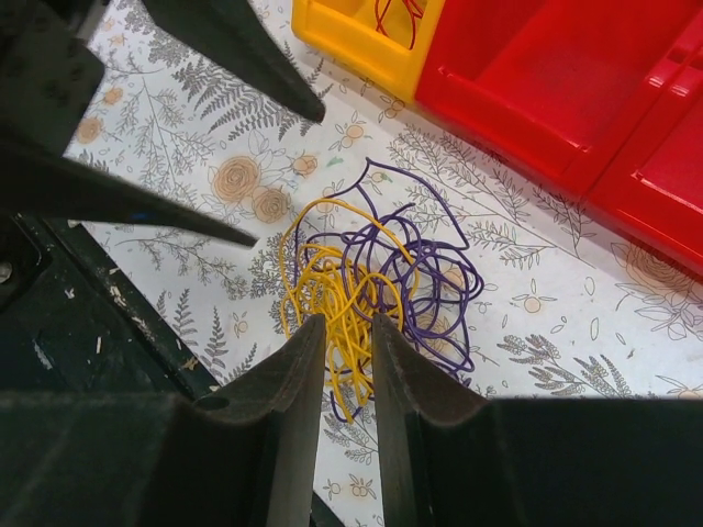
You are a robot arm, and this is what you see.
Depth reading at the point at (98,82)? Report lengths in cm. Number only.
16.0
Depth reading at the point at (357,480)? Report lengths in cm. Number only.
25.1
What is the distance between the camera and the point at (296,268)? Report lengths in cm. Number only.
29.8
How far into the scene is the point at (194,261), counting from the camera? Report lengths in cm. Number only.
32.3
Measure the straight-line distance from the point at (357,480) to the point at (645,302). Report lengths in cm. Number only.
19.1
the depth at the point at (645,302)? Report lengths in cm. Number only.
23.7
